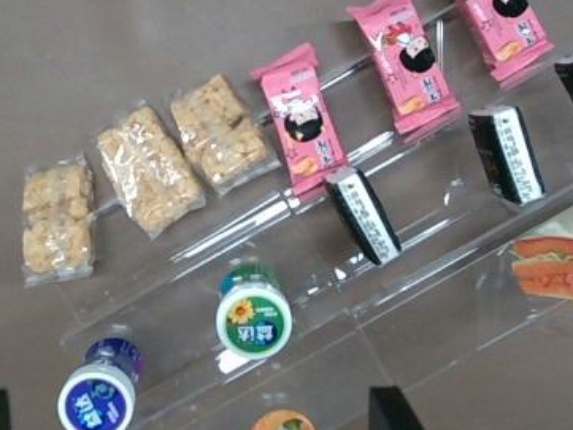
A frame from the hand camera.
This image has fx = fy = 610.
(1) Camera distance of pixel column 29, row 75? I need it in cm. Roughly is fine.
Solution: It's 57 centimeters away.
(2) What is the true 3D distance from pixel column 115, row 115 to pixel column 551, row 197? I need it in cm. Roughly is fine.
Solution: Estimated: 39 centimeters.
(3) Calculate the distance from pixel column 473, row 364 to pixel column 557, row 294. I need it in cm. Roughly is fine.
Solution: Approximately 22 centimeters.
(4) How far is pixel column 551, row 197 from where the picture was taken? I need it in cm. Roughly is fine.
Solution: Depth: 48 centimeters.
